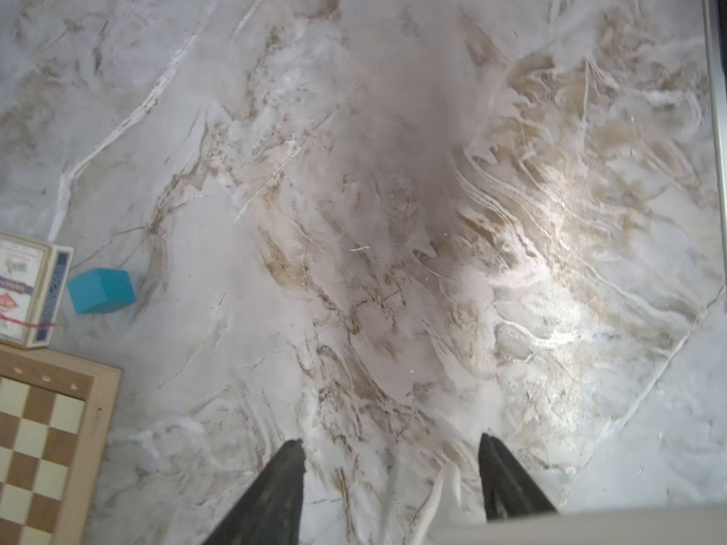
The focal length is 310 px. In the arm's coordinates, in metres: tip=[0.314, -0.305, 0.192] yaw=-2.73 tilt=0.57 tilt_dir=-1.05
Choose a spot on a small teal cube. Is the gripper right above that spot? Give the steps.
Small teal cube: pixel (100, 291)
Going straight down, the gripper lands at: (408, 360)
Gap right in the image ≈ -0.256 m
Gap up in the image ≈ 0.057 m
Image right, in the arm's axes = (cos(yaw), sin(yaw)) = (cos(-2.73), sin(-2.73)) = (-0.916, -0.400)
Image up, in the arm's axes = (-sin(yaw), cos(yaw)) = (0.400, -0.916)
Move = gap right * image right + gap up * image up = -0.256 * (-0.916, -0.400) + 0.057 * (0.400, -0.916) = (0.257, 0.050) m
Target = tip + move = (0.314, -0.305) + (0.257, 0.050) = (0.571, -0.255) m
Length of the move = sqrt(0.257^2 + 0.050^2) = 0.262 m
Lined up (within 0.02 m)? 0.262 >= 0.02, so no
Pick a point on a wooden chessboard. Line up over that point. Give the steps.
Wooden chessboard: pixel (29, 445)
Going straight down, the gripper lands at: (408, 360)
Gap right in the image ≈ -0.308 m
Gap up in the image ≈ -0.060 m
Image right, in the arm's axes = (cos(yaw), sin(yaw)) = (cos(-2.73), sin(-2.73)) = (-0.916, -0.400)
Image up, in the arm's axes = (-sin(yaw), cos(yaw)) = (0.400, -0.916)
Move = gap right * image right + gap up * image up = -0.308 * (-0.916, -0.400) + (-0.060) * (0.400, -0.916) = (0.258, 0.178) m
Target = tip + move = (0.314, -0.305) + (0.258, 0.178) = (0.572, -0.127) m
Length of the move = sqrt(0.258^2 + 0.178^2) = 0.313 m
Lined up already (within 0.02 m)? 0.313 >= 0.02, so no
